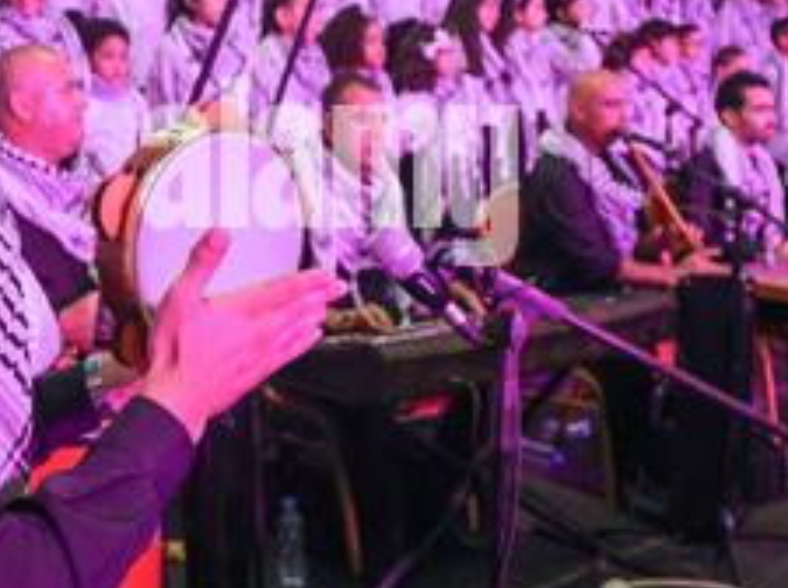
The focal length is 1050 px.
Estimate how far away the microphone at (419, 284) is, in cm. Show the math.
Edge pixels: (382, 228), (471, 340)
Real span parallel to the image plane ~ 22.0 cm
Span in pixels = sqrt((471 - 382)**2 + (340 - 228)**2) = 143 px
Distance = focal length * real span / span in pixels = 1050 * 22.0 / 143 = 161.5 cm
